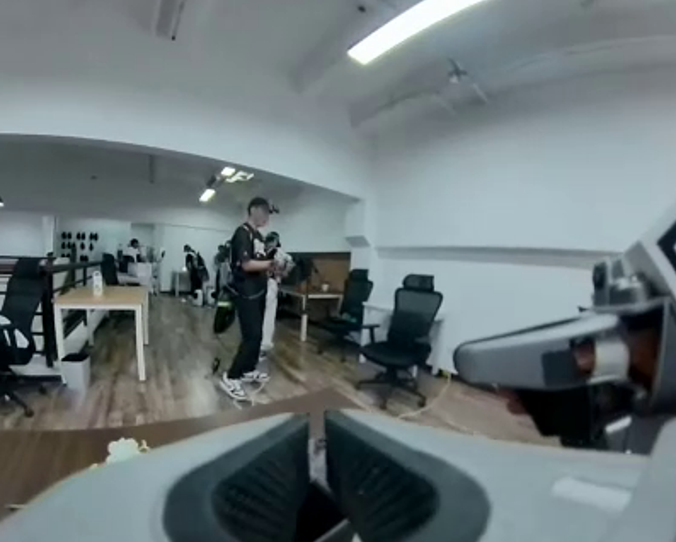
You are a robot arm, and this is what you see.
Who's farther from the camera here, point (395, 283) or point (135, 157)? Point (135, 157).
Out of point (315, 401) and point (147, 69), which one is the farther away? Point (147, 69).
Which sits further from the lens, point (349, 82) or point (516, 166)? Point (349, 82).
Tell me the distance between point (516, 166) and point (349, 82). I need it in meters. About 2.23 meters.
